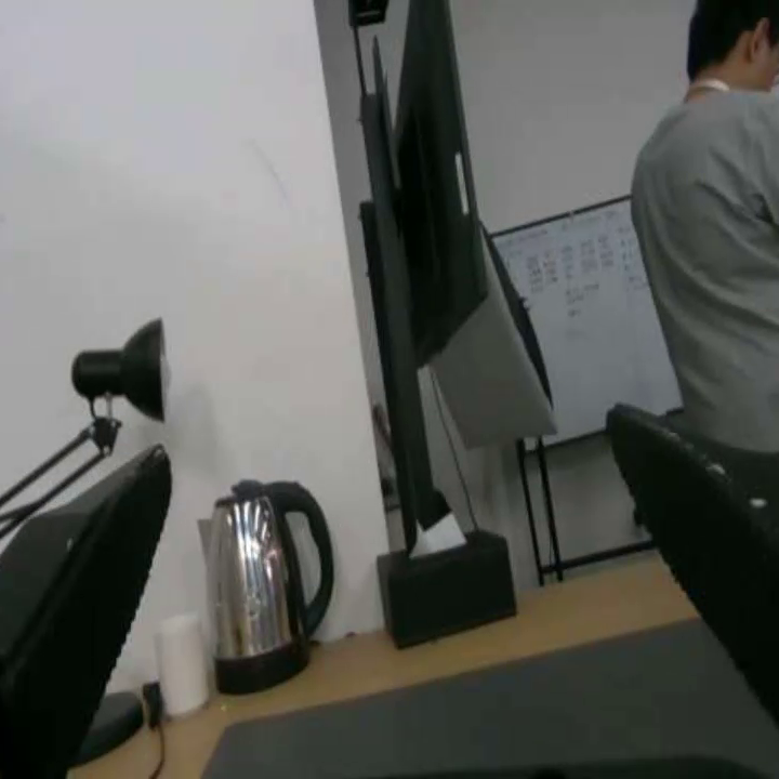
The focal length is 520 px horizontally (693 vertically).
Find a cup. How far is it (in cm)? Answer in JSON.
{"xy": [177, 639], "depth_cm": 76.4}
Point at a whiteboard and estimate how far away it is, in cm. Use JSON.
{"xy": [575, 266], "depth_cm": 275.6}
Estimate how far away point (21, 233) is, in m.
0.99
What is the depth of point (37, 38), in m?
1.00
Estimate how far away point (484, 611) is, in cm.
82.8
